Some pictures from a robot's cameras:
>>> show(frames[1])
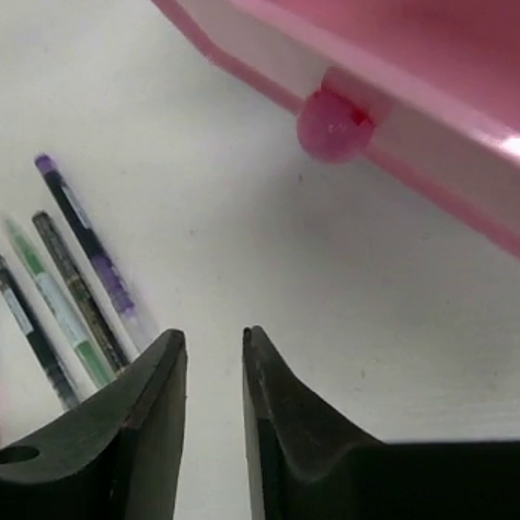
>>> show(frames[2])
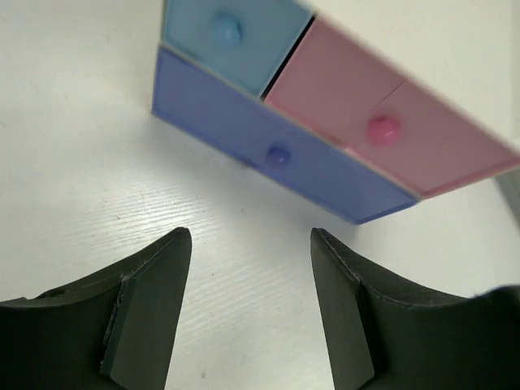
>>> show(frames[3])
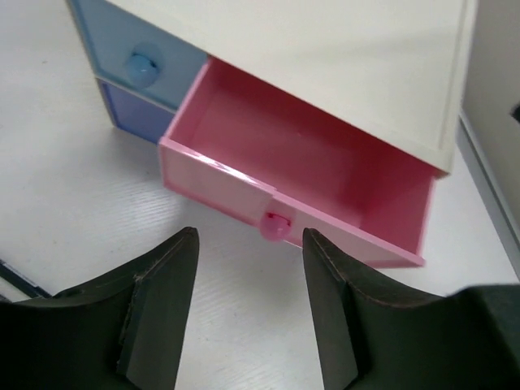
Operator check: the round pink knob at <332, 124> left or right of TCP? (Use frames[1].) Right.
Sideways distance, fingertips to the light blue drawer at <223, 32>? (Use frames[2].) Left: 1.4 cm.
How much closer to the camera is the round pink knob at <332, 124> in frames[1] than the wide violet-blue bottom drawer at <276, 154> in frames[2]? 11.1 cm.
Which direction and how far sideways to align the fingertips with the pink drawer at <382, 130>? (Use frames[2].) Right: 7.9 cm.
